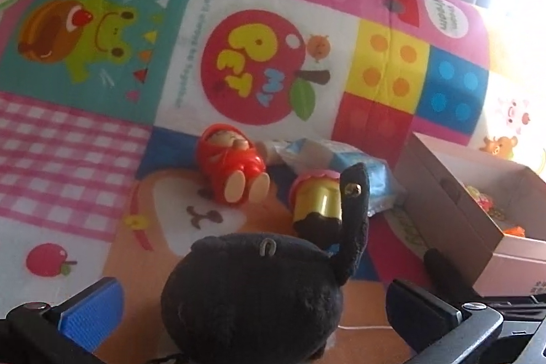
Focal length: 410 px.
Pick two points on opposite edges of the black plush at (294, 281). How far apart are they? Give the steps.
Physical size ≈ 10.3 cm
Opposite edges: (172, 341), (365, 247)
Size in pixels = √((365 - 172)² + (341 - 247)²) = 215 px
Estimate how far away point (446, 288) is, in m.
0.295
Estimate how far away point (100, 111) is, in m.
0.417
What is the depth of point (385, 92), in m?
0.473
